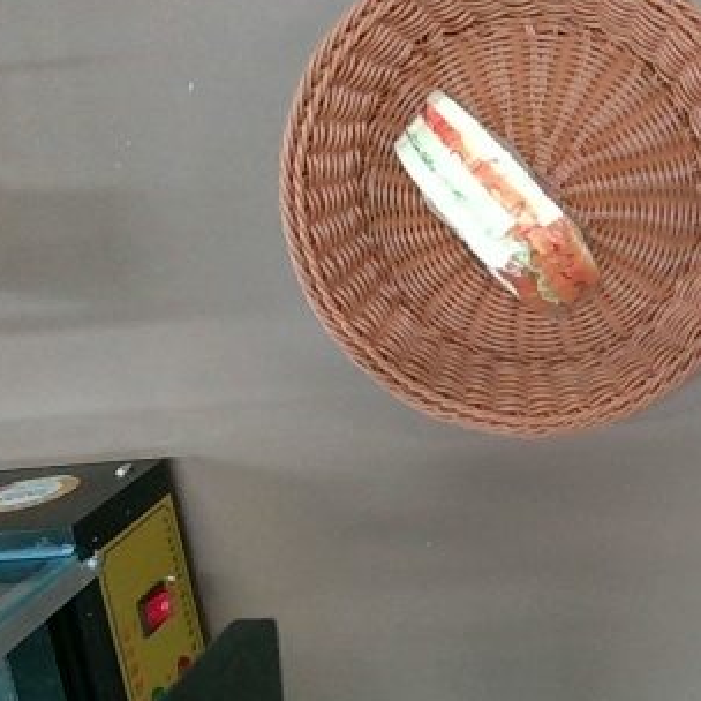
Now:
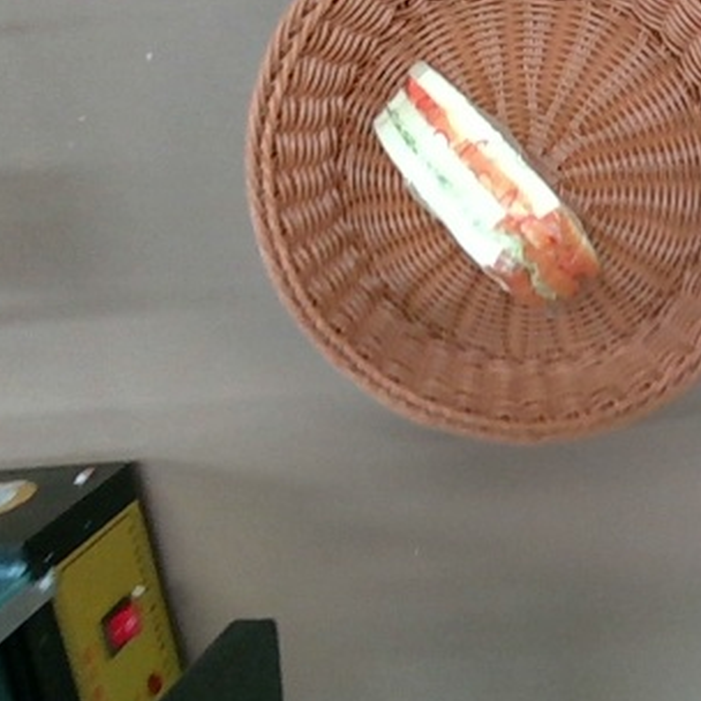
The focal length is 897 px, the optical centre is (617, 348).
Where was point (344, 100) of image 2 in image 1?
[367, 125]
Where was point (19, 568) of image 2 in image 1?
[68, 548]
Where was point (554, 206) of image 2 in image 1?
[558, 216]
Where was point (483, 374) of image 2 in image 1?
[492, 374]
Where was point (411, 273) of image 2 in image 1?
[427, 282]
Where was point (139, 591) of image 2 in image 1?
[171, 578]
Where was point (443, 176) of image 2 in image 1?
[458, 191]
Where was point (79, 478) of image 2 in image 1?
[119, 471]
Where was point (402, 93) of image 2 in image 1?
[420, 118]
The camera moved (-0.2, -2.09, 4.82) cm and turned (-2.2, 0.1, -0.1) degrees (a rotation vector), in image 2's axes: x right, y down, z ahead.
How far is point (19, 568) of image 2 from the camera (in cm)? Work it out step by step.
Same point in image 1: (68, 548)
Lens distortion: small
Corrected for the turn = (68, 548) rotated by (2.2, -0.1, 0.1) degrees = (70, 511)
Parallax in y = 511 - 568 = -57 px
Pixels from centre = 511 - 348 = 163 px
Depth = (focal length × move down - pixels from centre × move ahead) / parallax = (897 × (-2.09) - 163 × 4.82) / (-57) = (-1874.73 - 785.66) / (-57) = -2660.39 / (-57) = 46.7 cm
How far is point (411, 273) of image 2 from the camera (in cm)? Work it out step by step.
Same point in image 1: (427, 282)
Lens distortion: small
Corrected for the turn = (427, 282) rotated by (2.2, -0.1, 0.1) degrees = (425, 247)
Parallax in y = 247 - 273 = -26 px
Pixels from centre = 247 - 348 = -101 px
Depth = (focal length × move down - pixels from centre × move ahead) / parallax = (897 × (-2.09) - (-101) × 4.82) / (-26) = (-1874.73 - (-486.82)) / (-26) = -1387.91 / (-26) = 53.4 cm
